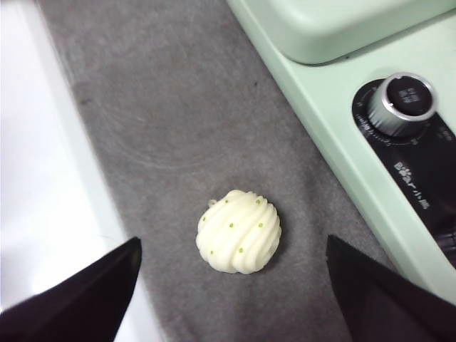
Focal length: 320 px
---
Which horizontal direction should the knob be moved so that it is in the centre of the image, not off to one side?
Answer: left
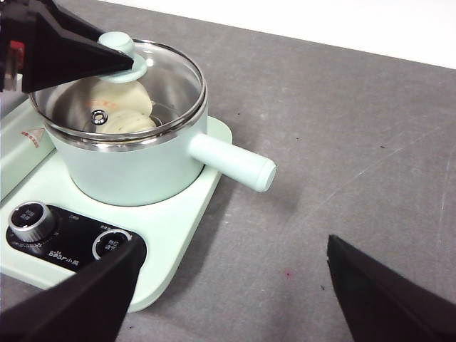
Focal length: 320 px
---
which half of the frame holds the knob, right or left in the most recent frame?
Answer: left
